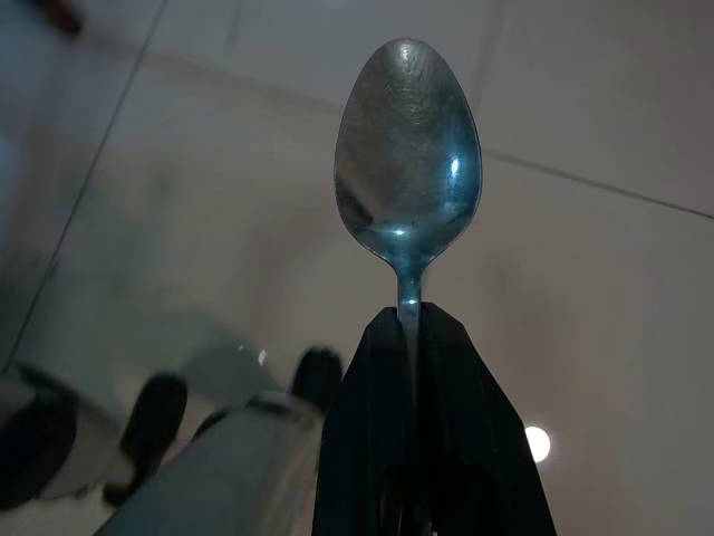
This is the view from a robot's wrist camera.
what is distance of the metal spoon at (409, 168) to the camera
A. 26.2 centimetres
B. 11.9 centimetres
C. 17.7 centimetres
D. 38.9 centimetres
B

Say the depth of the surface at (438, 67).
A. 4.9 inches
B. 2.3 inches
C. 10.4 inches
A

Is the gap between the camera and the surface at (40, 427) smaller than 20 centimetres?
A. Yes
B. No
B

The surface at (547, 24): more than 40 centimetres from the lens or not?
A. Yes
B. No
A

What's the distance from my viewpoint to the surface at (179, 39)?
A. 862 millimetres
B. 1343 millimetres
A

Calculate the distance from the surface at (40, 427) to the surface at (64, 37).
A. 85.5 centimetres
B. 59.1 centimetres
A

